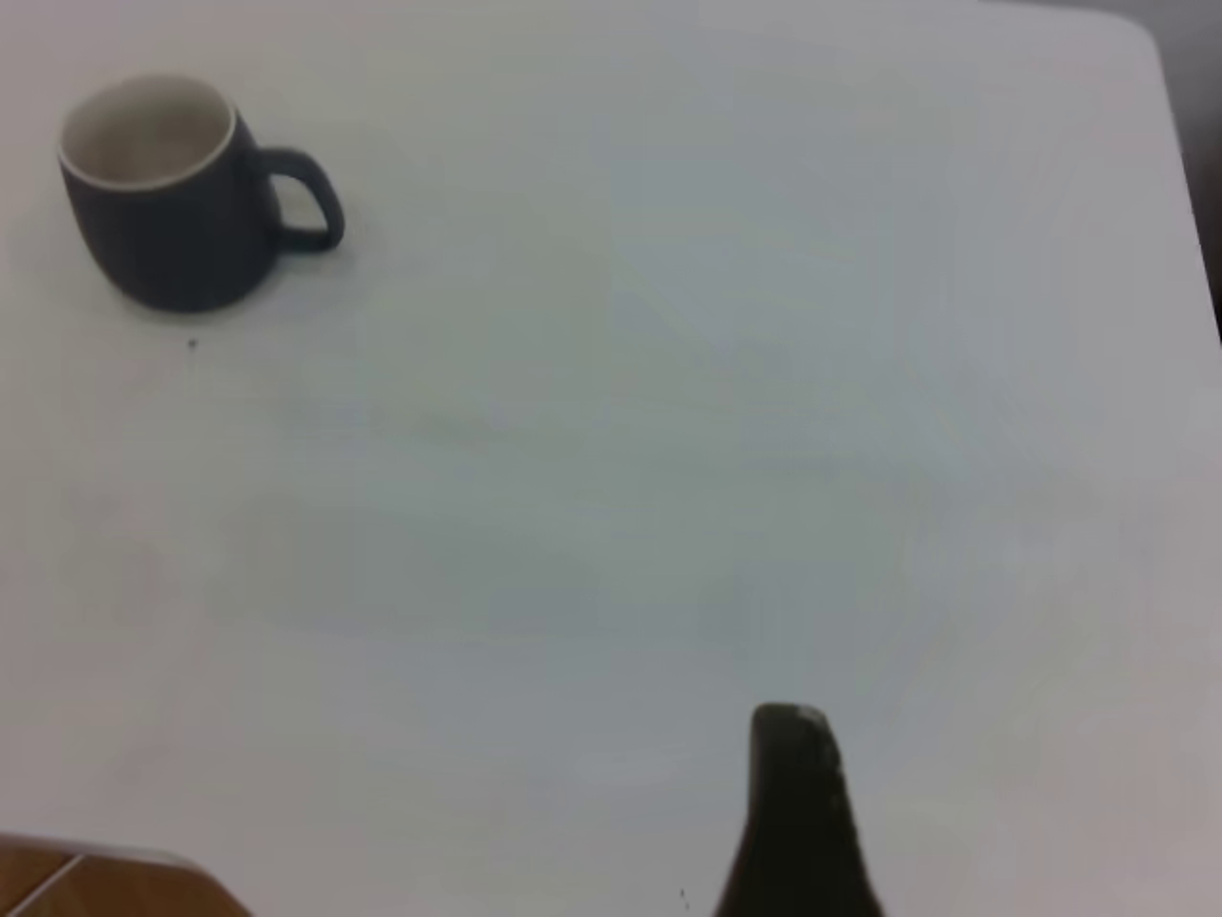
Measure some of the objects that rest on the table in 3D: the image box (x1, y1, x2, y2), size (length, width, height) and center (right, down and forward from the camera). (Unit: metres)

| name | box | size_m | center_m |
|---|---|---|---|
| dark gray mug | [59, 75, 344, 313] | [0.113, 0.068, 0.094] | [-0.192, -0.124, 0.564] |

